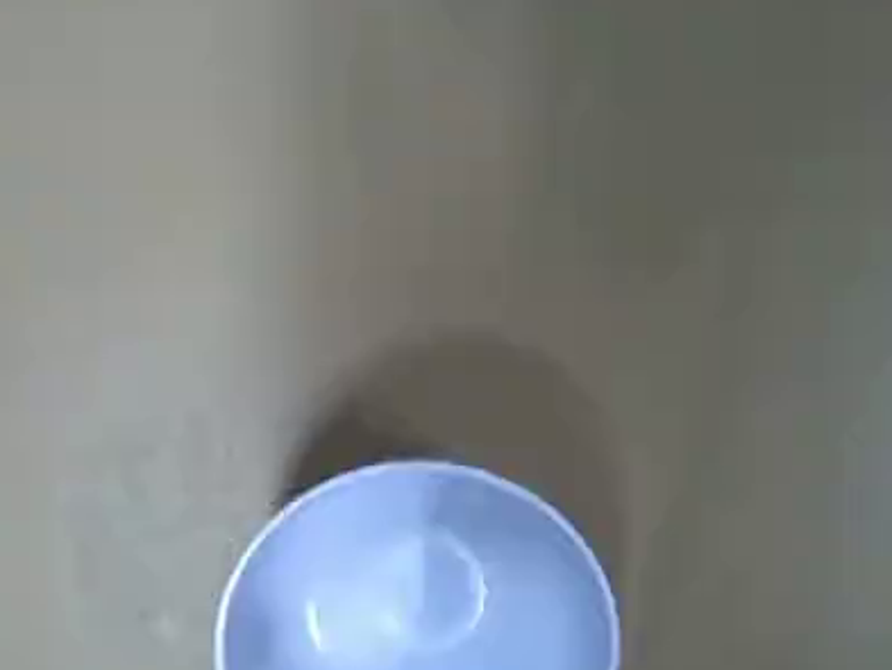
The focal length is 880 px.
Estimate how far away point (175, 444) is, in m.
0.332
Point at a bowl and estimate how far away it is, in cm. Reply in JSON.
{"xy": [421, 618], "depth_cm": 33.9}
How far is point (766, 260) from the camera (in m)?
0.316
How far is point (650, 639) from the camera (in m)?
0.352
